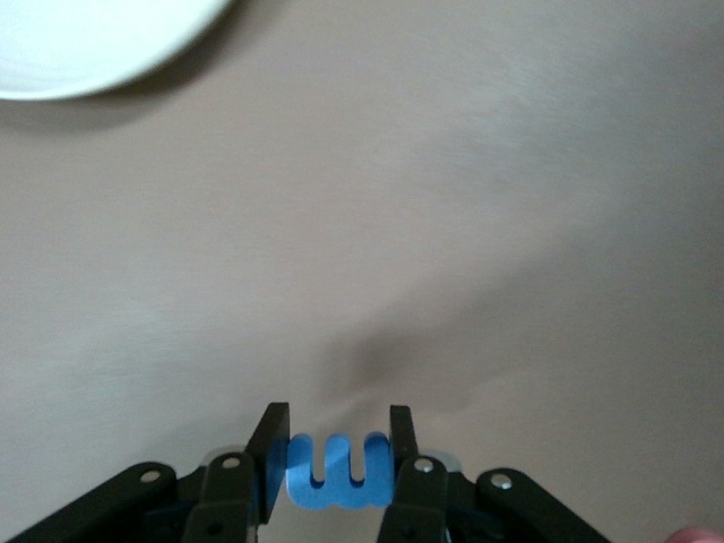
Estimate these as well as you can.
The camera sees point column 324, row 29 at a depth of 19 centimetres.
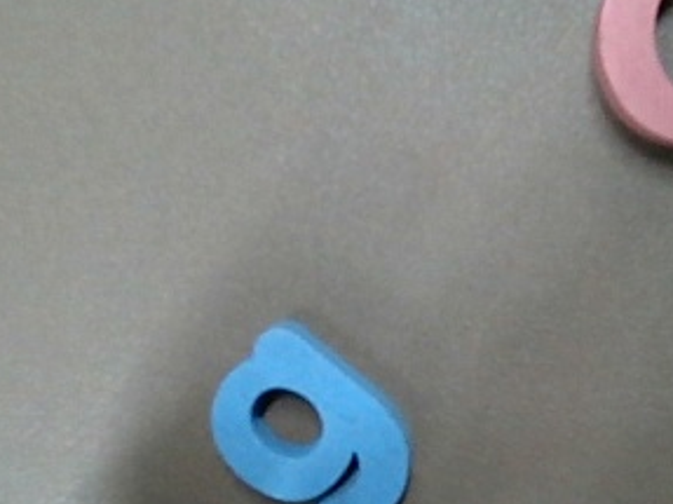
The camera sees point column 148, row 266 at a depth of 15 centimetres.
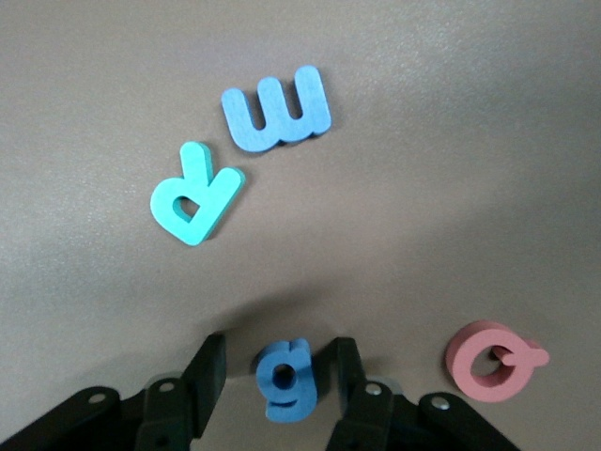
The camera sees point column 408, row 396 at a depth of 16 centimetres.
